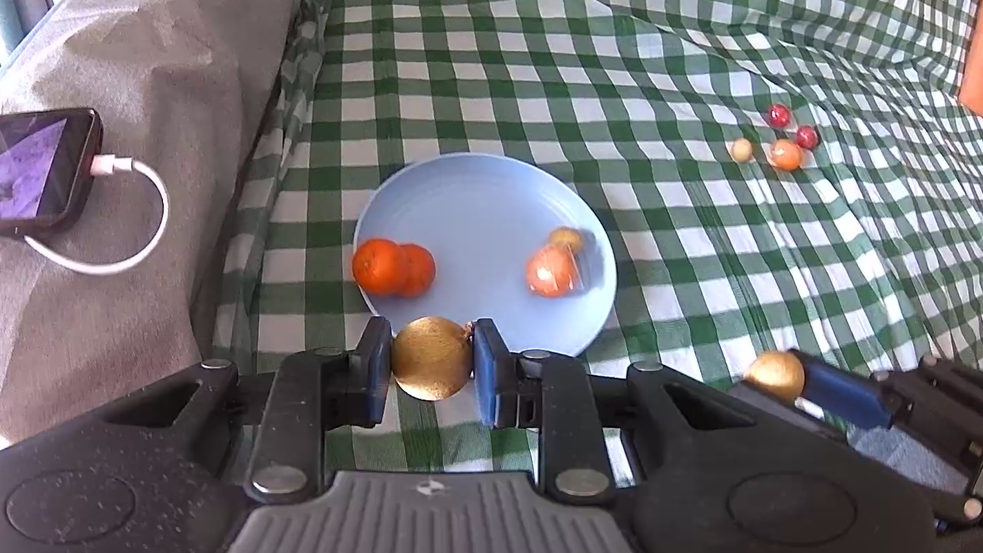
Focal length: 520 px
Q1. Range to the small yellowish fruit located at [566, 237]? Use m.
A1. 0.391

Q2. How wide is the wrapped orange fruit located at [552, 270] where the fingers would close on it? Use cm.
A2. 3.9

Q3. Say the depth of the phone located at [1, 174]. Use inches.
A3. 7.7

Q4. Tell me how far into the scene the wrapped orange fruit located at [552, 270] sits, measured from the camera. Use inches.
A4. 14.2

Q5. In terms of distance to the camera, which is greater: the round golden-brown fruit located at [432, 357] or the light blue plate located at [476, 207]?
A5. light blue plate

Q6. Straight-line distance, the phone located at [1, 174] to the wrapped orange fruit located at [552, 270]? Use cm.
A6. 35.6

